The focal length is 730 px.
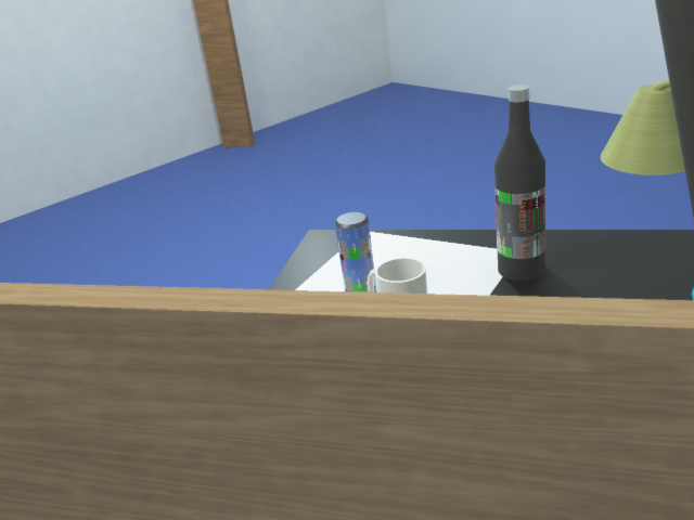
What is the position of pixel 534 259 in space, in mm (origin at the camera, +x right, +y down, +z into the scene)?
(294, -1, 1143)

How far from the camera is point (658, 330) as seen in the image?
27.5 centimetres

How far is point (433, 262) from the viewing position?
4.100ft

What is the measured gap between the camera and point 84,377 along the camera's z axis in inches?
14.52

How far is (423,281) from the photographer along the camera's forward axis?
98.8 cm

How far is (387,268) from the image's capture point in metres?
1.031

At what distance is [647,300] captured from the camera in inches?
11.45

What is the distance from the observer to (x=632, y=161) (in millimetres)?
900

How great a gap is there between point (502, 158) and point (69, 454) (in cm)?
83.0

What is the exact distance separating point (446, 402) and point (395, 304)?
4.9 cm

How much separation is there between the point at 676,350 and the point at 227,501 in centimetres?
23.7

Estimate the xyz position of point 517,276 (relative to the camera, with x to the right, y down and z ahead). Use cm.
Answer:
(27.2, 2.7, 115.7)

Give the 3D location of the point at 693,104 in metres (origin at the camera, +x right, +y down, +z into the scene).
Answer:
(0.278, -0.125, 0.584)

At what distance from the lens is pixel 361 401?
32.9 centimetres

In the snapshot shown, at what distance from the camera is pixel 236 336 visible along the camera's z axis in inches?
12.98

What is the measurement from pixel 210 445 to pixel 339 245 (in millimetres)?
775
